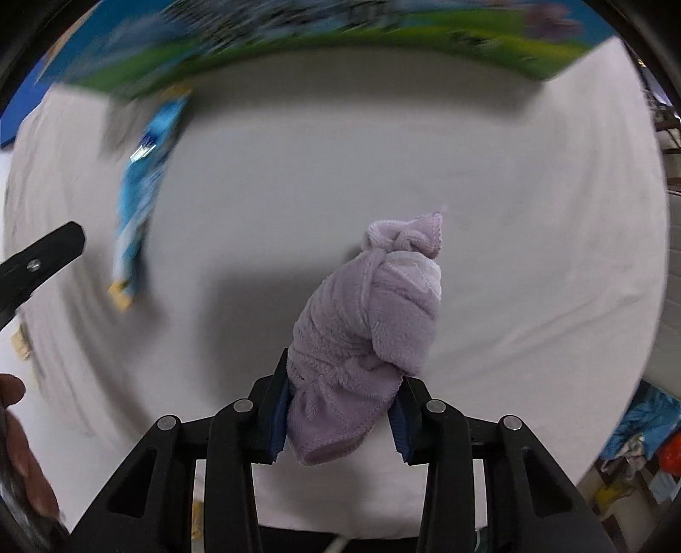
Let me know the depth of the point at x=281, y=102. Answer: 12.4 cm.
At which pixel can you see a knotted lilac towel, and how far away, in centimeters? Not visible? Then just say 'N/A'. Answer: x=375, y=323, 8.4 cm
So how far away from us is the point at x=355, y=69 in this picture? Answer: 11.4 cm.
